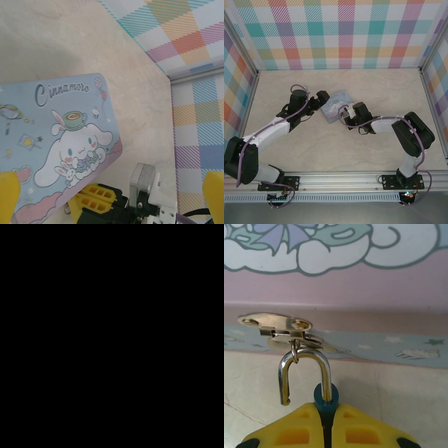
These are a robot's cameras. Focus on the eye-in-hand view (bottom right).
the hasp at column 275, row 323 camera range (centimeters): 6.8
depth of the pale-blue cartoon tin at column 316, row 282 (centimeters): 5.4
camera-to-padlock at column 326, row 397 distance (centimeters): 8.5
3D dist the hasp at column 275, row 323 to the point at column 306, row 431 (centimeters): 3.9
